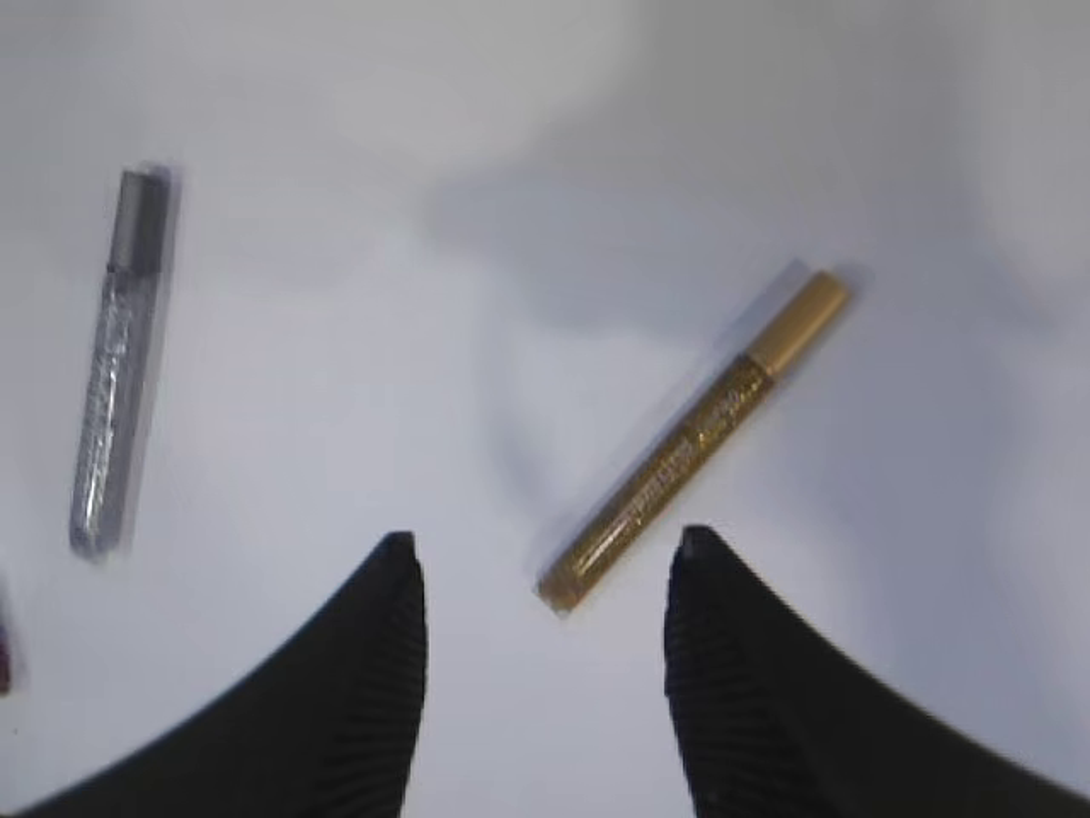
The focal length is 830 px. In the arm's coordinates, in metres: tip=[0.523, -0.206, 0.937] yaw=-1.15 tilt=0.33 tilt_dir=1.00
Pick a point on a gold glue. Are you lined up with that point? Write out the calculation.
Gold glue: pixel (697, 442)
Spot straight below the gripper: (618, 388)
Error right in the image ≈ 0.025 m
Error up in the image ≈ -0.013 m
Image right, in the arm's axes = (cos(yaw), sin(yaw)) = (cos(-1.15), sin(-1.15)) = (0.408, -0.913)
Image up, in the arm's axes = (-sin(yaw), cos(yaw)) = (0.913, 0.408)
Move = error right × image right + error up × image up = 0.025 × (0.408, -0.913) + (-0.013) × (0.913, 0.408) = (-0.002, -0.028) m
Target = tip + move = (0.523, -0.206) + (-0.002, -0.028) = (0.521, -0.234) m
Distance to move = √((-0.002)² + (-0.028)²) = 0.028 m
Lined up (within 0.02 m)? 0.028 ≥ 0.02, so no
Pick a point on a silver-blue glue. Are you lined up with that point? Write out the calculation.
Silver-blue glue: pixel (114, 362)
Spot straight below the gripper: (618, 388)
Error right in the image ≈ -0.167 m
Error up in the image ≈ 0.007 m
Image right, in the arm's axes = (cos(yaw), sin(yaw)) = (cos(-1.15), sin(-1.15)) = (0.408, -0.913)
Image up, in the arm's axes = (-sin(yaw), cos(yaw)) = (0.913, 0.408)
Move = error right × image right + error up × image up = -0.167 × (0.408, -0.913) + 0.007 × (0.913, 0.408) = (-0.062, 0.155) m
Target = tip + move = (0.523, -0.206) + (-0.062, 0.155) = (0.461, -0.051) m
Distance to move = √((-0.062)² + 0.155²) = 0.167 m
Lined up (within 0.02 m)? 0.167 ≥ 0.02, so no
